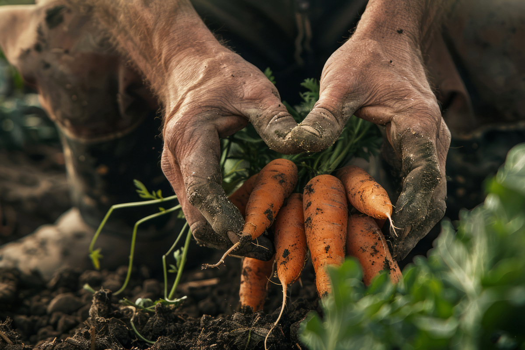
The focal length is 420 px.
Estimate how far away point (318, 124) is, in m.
0.247
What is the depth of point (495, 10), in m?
0.415
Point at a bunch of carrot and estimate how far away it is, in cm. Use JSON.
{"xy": [313, 226], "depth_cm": 27.3}
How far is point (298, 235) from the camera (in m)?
0.285
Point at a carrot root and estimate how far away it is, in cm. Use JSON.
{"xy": [370, 249], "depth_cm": 26.9}
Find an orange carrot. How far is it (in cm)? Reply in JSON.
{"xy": [290, 243], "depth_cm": 28.0}
